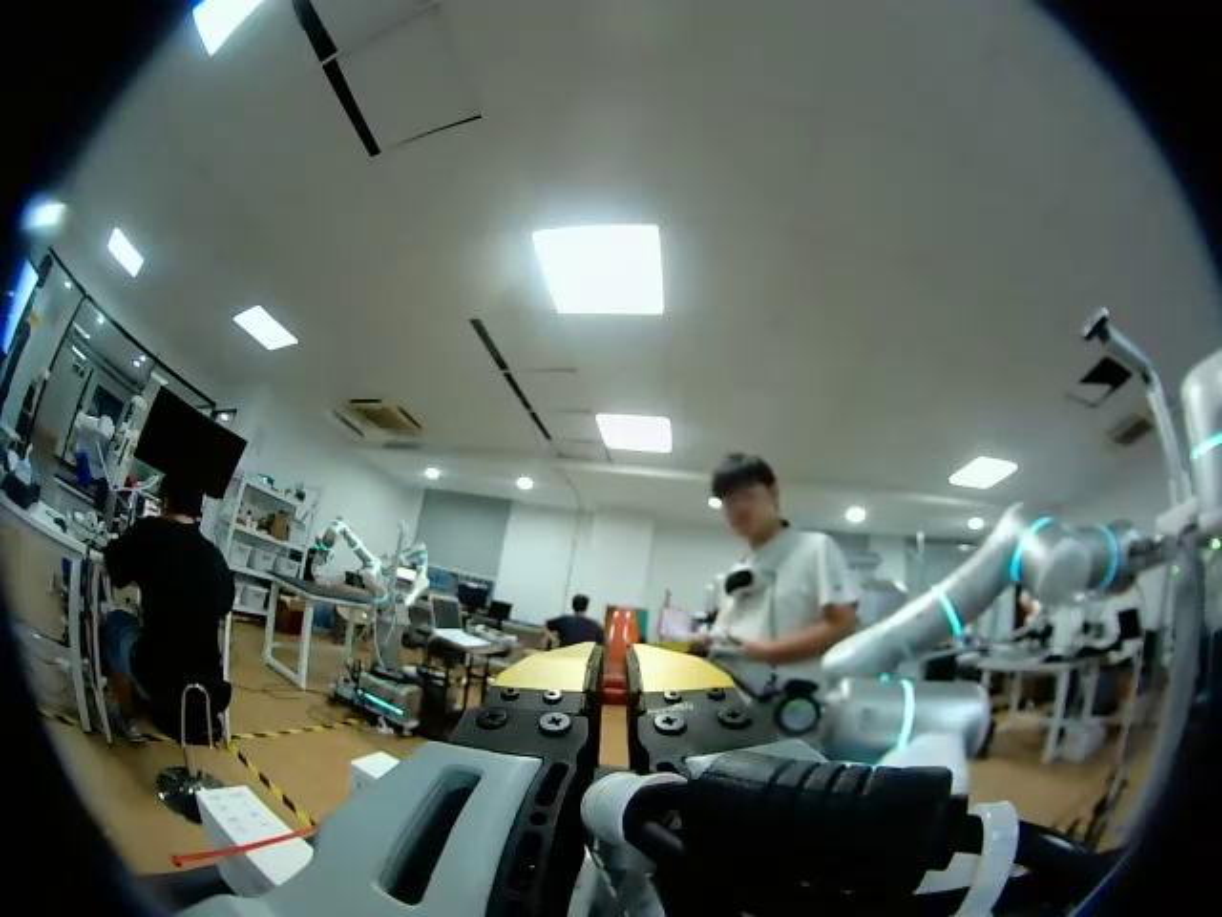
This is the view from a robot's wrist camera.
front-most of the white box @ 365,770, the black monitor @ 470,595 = white box
